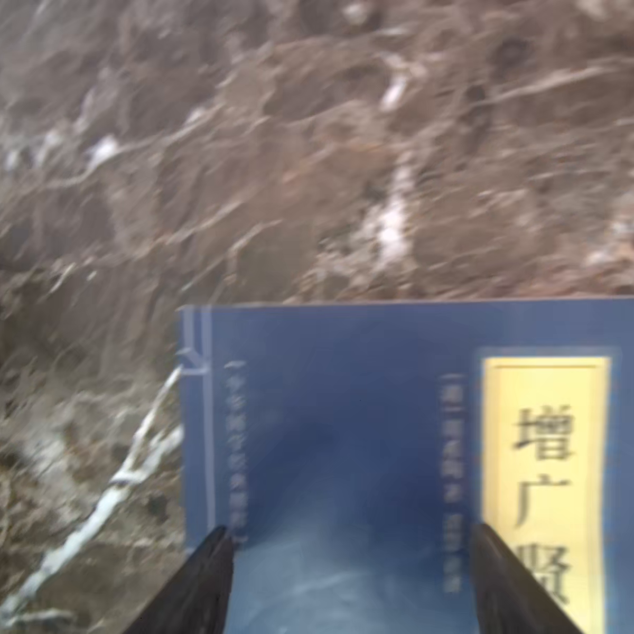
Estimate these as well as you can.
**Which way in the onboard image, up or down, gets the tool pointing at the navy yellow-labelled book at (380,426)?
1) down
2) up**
2) up

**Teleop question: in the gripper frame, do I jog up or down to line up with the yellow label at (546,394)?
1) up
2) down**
1) up

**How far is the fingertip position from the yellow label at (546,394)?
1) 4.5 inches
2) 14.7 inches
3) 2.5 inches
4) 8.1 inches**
3) 2.5 inches

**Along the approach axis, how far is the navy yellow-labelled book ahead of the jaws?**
0.6 inches.

